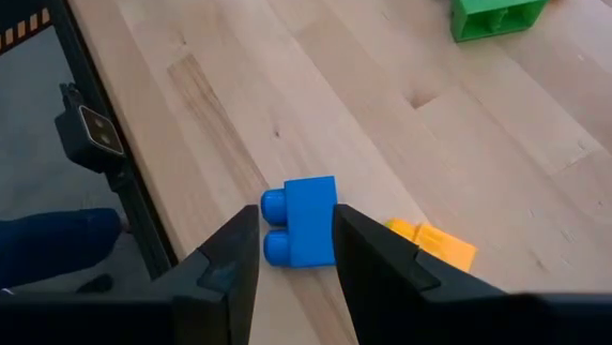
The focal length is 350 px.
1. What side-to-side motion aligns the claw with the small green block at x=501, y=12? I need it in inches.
Right by 7.1 in
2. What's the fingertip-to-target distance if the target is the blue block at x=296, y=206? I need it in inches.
Around 5.8 in
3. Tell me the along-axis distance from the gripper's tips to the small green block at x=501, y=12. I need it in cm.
Around 21.3 cm
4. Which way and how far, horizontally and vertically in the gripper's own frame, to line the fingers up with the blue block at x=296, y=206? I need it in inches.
Right by 0.4 in and down by 2.6 in
